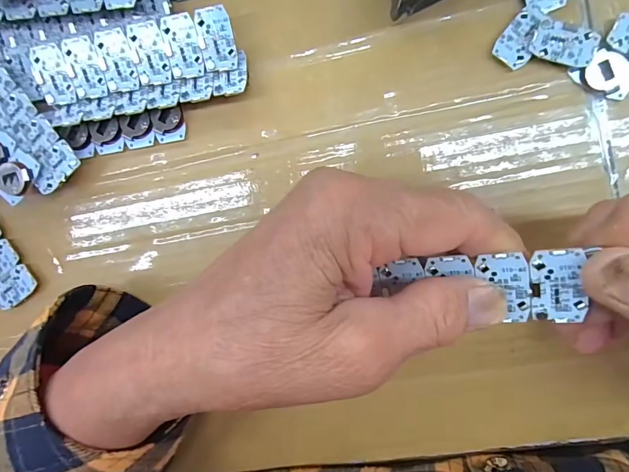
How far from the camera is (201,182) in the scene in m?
0.221

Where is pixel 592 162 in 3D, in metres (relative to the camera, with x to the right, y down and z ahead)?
(0.140, -0.037, 0.198)

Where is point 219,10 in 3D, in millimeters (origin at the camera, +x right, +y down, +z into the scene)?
(-47, -112, 194)

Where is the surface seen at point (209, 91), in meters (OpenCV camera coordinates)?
(-0.054, -0.075, 0.202)

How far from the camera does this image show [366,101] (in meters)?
0.207

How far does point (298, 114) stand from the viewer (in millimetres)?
211

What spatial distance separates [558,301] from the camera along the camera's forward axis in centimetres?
14.3

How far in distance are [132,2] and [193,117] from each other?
61 millimetres

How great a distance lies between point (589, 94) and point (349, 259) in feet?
0.550

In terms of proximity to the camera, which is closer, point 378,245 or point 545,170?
point 378,245

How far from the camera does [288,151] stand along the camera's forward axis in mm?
214

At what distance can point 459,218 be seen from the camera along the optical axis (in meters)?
0.130

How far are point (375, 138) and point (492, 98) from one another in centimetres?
6.2

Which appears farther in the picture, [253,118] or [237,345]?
[253,118]

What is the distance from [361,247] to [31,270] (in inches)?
8.56

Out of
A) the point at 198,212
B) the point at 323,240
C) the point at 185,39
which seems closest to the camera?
the point at 323,240

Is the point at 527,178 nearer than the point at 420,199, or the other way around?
the point at 420,199

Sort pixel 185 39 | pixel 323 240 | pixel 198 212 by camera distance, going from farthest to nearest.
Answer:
pixel 198 212 > pixel 185 39 > pixel 323 240

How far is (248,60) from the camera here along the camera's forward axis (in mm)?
208

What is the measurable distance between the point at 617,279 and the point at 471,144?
0.100 m

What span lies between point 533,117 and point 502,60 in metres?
0.033

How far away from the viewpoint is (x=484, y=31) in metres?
0.197

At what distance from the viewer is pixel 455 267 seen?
0.150m
